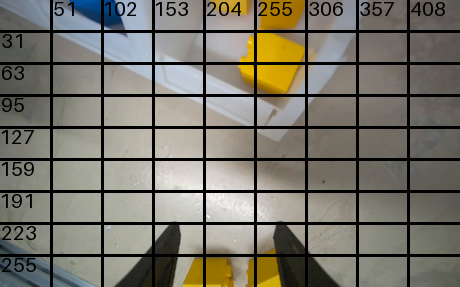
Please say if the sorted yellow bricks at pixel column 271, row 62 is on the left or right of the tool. right
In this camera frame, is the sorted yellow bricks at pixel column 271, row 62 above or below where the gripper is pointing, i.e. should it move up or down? up
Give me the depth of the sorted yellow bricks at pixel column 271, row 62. 12.2 centimetres
